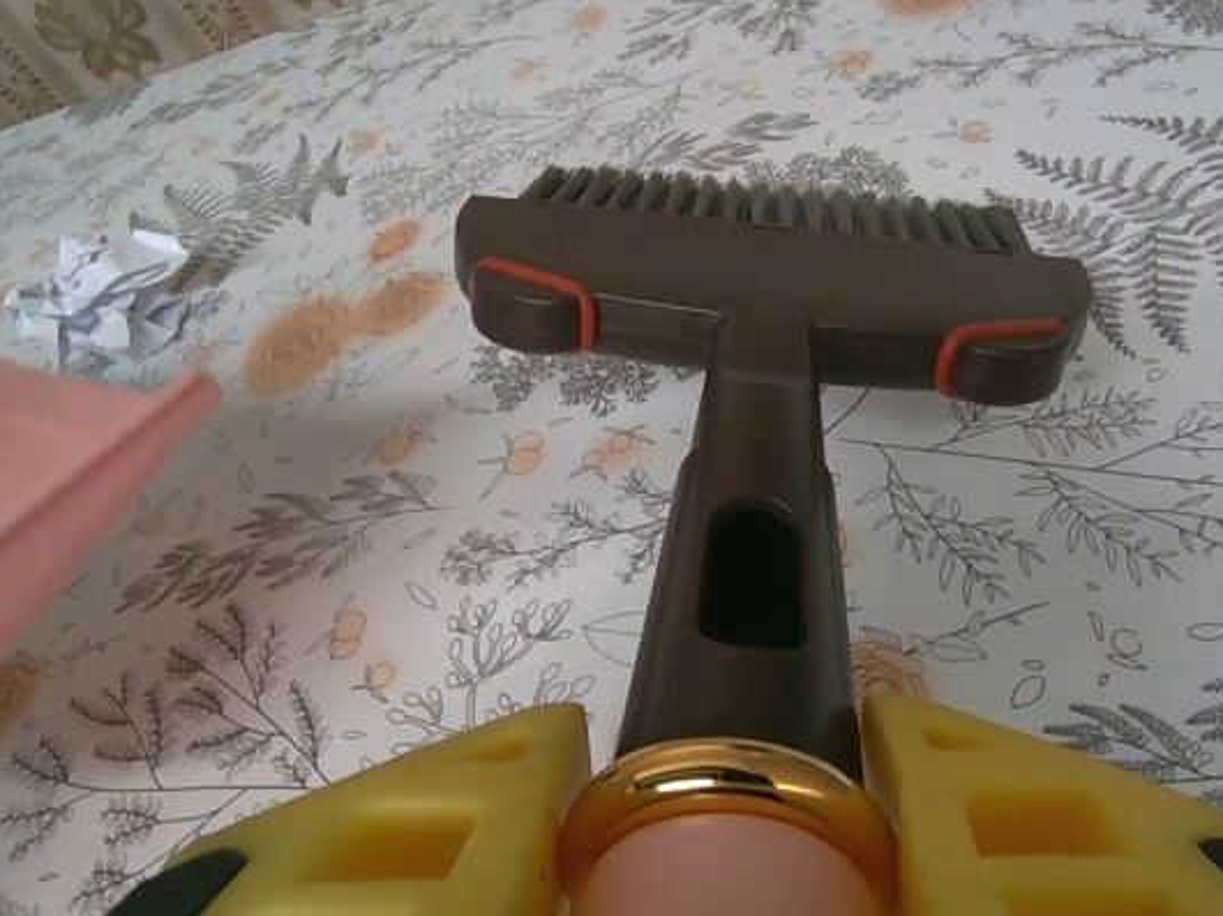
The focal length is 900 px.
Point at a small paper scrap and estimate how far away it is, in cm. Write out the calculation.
Position in the image: (102, 303)
Edges: (91, 244), (104, 351)
Size in the image = √((104 − 91)² + (351 − 244)²) = 108 px
Actual size ≈ 4.1 cm
Depth = focal length × actual size ÷ size in the image = 900 × 4.1 ÷ 108 = 34.2 cm
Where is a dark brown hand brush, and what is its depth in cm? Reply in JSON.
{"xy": [783, 291], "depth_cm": 18.0}
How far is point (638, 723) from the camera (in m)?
0.08
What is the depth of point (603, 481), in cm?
25.5
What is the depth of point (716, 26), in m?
0.38
